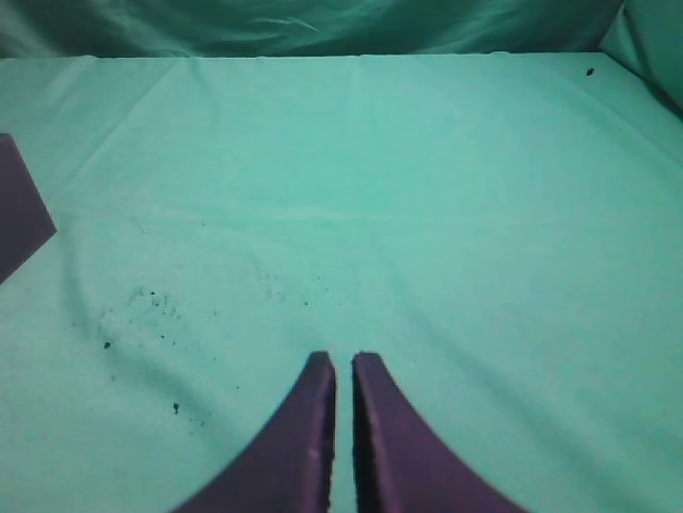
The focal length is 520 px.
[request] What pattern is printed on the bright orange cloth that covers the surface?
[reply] The cloth isn't orange but green, and it has no printed pattern, just some dark specks and soft creases.
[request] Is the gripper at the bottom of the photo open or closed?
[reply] The gripper looks nearly closed, with only a narrow gap between the tips of its two fingers.
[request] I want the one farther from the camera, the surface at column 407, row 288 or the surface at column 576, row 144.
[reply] The surface at column 576, row 144.
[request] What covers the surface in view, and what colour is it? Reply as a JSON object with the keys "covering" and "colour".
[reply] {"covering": "cloth", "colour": "green"}
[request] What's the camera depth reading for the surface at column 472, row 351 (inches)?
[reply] 11.4 inches.
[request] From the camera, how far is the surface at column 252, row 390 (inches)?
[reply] 10.9 inches.
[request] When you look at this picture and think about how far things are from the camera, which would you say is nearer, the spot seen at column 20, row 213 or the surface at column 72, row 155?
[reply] The spot seen at column 20, row 213.
